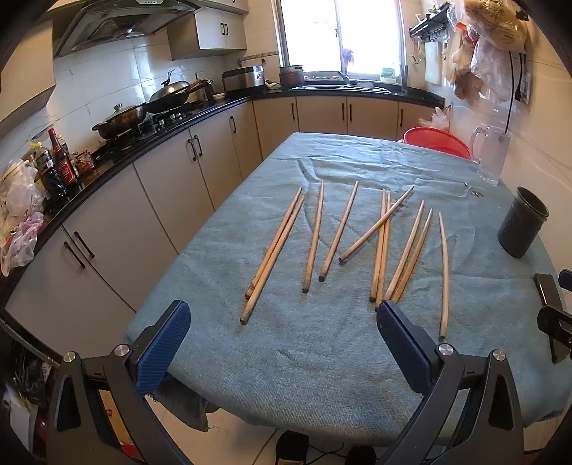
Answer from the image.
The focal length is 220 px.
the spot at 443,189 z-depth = 36.7 centimeters
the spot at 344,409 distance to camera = 14.0 centimeters
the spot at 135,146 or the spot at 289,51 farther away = the spot at 289,51
